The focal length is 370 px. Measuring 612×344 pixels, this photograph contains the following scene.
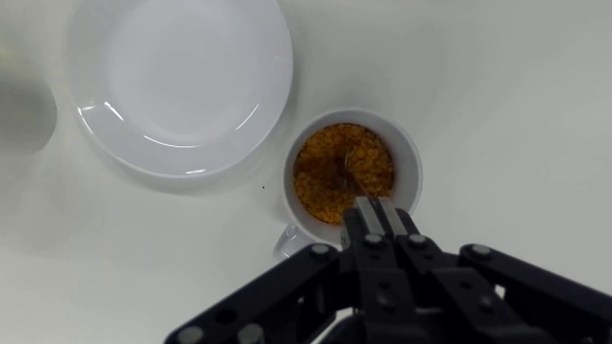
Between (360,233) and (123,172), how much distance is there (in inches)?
10.45

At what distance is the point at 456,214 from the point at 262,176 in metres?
0.17

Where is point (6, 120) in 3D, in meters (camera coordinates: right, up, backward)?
(-0.220, 0.038, -0.272)

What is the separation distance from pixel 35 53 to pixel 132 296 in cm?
23.0

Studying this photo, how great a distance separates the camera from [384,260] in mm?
111

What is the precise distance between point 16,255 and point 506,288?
389 millimetres

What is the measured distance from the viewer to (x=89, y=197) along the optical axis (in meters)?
0.33

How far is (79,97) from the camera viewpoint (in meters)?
0.31

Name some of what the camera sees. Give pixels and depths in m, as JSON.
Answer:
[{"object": "white plate", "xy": [179, 73], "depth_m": 0.322}]

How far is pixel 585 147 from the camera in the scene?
1.077 ft

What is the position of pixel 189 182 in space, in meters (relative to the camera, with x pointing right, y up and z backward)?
(-0.103, -0.009, -0.328)

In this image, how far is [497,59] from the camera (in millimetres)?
325

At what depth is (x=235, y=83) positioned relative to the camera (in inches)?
12.67

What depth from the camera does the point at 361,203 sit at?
0.517ft

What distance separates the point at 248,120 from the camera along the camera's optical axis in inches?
12.63
